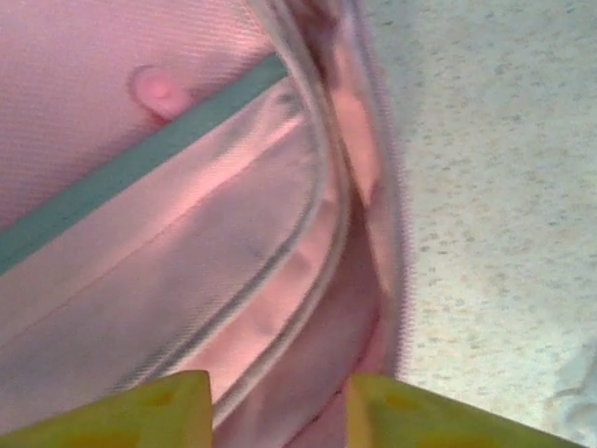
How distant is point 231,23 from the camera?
0.585ft

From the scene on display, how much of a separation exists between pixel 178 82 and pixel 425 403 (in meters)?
0.129

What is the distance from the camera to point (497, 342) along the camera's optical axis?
30.6cm

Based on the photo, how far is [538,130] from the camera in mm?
340

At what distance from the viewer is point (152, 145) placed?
0.160 meters

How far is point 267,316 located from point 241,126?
6.4 centimetres

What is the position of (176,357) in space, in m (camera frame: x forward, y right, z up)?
(0.152, -0.035, -0.038)

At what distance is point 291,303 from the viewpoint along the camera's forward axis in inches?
7.34

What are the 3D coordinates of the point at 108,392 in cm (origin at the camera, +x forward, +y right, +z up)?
(14.7, -5.3, -4.7)

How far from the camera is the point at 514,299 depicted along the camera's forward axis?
1.031 feet

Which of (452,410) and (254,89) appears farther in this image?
(254,89)

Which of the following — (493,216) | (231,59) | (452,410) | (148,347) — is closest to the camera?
(452,410)

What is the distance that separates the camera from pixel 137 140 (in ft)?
0.535

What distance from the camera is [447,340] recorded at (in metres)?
0.292

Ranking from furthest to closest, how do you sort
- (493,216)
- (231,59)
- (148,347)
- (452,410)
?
(493,216), (231,59), (148,347), (452,410)

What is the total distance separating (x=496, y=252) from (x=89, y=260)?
9.42 inches

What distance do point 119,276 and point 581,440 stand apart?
0.955 feet

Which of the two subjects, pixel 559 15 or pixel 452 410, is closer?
pixel 452 410

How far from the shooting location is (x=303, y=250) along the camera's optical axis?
192 millimetres

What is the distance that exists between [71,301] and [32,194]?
0.033 m

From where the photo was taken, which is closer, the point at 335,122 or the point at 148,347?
the point at 148,347

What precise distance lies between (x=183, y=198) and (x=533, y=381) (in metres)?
0.247

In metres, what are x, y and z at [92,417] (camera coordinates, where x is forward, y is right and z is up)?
(0.073, -0.029, -0.027)
